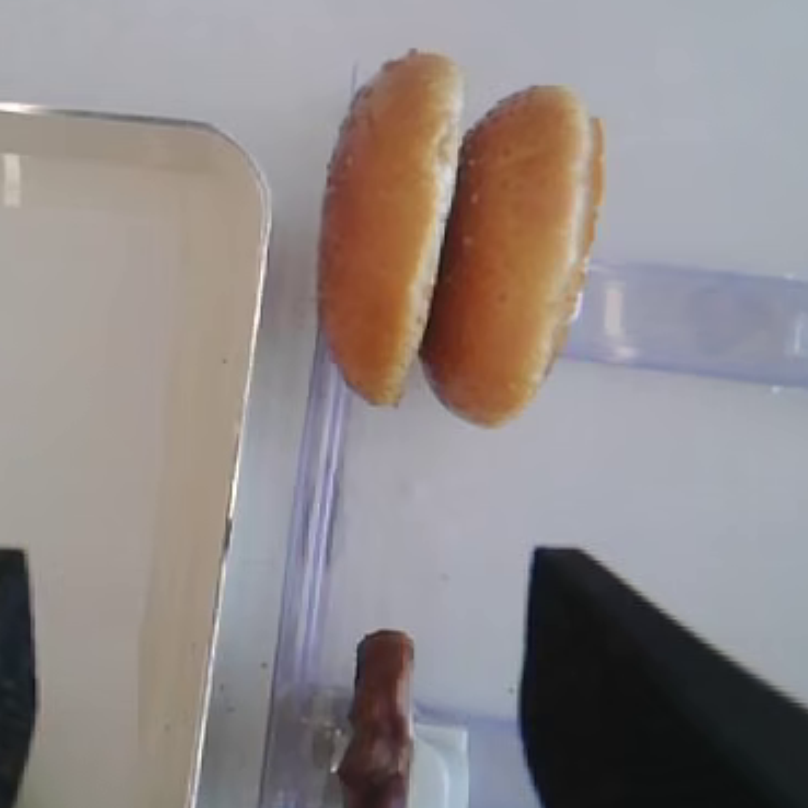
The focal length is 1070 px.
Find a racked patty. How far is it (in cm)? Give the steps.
Location: (373, 806)
Edges: (345, 793), (408, 798)
Apparent size = sqrt((408 - 345)^2 + (798 - 793)^2) = 63 px
Physical size: about 1.5 cm
Distance from the camera = focal length * physical size / apparent size = 1070 * 1.5 / 63 = 25.5 cm
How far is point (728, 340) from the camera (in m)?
0.338
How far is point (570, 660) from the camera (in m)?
0.105
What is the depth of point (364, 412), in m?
0.349
